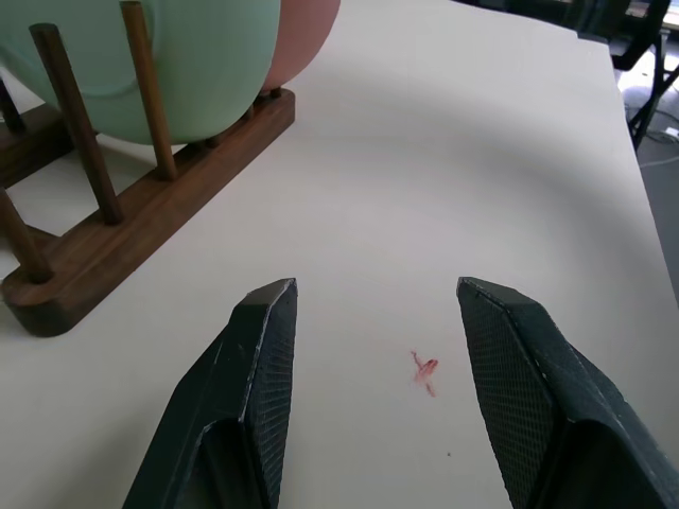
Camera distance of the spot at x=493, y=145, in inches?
12.1in
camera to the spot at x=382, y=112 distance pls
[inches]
12.8in
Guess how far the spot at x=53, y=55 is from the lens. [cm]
13.6cm
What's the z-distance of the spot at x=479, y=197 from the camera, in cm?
25.9cm
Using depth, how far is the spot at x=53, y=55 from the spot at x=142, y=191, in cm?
7.5cm
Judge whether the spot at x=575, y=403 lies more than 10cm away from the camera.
No
